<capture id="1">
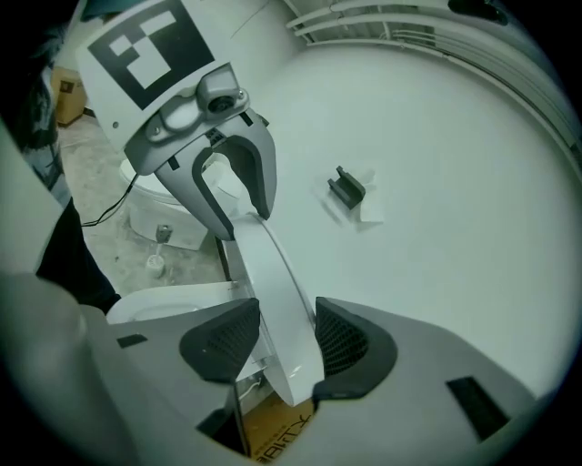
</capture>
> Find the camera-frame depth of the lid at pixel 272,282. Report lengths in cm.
approx. 11.6 centimeters
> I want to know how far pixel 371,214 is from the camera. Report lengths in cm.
approx. 54.2 centimeters
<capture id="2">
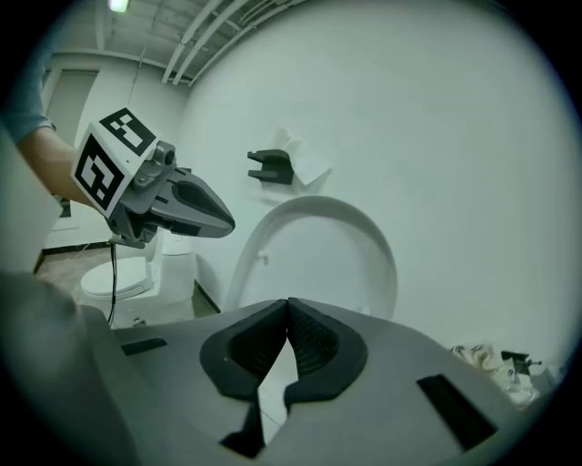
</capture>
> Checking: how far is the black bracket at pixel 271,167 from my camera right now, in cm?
approx. 51.6 centimeters
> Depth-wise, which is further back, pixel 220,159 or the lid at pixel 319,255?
pixel 220,159
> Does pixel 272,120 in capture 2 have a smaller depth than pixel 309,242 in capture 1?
yes
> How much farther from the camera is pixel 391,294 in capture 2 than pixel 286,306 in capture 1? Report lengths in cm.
6.7 centimeters
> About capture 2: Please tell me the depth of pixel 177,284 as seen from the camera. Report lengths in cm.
approx. 60.7 centimeters
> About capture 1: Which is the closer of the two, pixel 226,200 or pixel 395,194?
pixel 395,194
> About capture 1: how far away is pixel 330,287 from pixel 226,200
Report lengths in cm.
approx. 73.3 centimeters
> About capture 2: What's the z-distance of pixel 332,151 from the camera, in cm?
approx. 38.9 centimeters
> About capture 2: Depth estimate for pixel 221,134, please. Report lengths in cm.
approx. 73.0 centimeters
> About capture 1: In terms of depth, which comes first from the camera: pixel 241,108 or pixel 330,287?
pixel 241,108
